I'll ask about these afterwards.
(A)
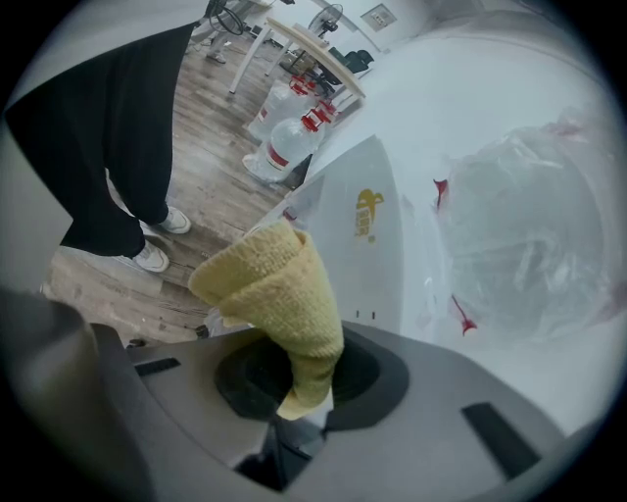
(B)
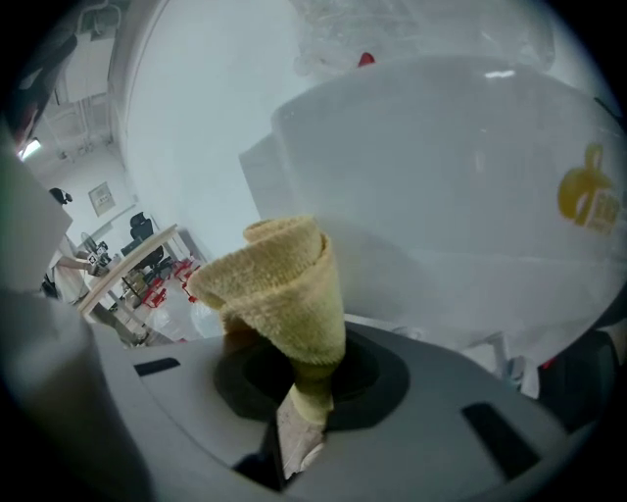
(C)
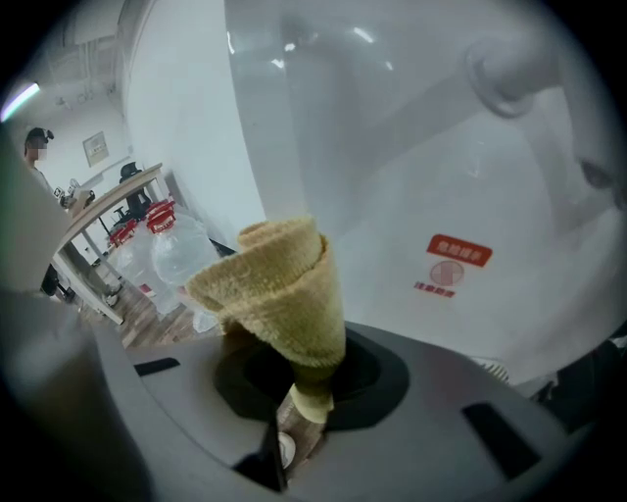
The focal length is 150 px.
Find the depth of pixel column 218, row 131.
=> Approx. 368 millimeters
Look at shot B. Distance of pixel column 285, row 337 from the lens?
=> Approx. 51 millimeters
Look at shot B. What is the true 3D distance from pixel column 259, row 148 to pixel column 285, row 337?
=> Approx. 427 millimeters
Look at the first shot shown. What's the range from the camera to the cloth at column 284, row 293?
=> Approx. 50 millimeters
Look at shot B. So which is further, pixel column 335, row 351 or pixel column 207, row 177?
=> Pixel column 207, row 177
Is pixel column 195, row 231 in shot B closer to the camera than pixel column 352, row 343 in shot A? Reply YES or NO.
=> NO
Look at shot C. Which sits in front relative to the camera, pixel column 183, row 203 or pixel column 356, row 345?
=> Pixel column 356, row 345
